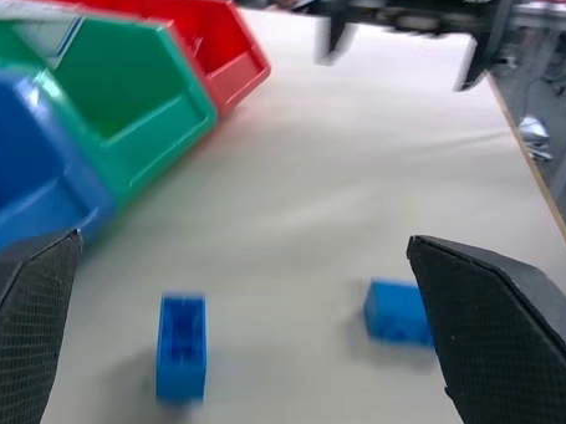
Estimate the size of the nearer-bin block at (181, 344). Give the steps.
Physical size ≈ 3.7 cm
Edge pixels: (181, 295), (181, 403)
Size in the image = 403 - 295 = 108 px
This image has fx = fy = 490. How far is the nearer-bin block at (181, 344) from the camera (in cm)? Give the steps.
Distance = focal length · physical size / size in the image = 490 · 3.7 / 108 = 16.8 cm
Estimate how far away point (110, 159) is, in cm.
21.4
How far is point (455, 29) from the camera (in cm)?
30.6
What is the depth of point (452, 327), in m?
0.09
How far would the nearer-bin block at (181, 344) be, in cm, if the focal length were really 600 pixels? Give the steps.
Distance = focal length · physical size / size in the image = 600 · 3.7 / 108 = 20.6 cm
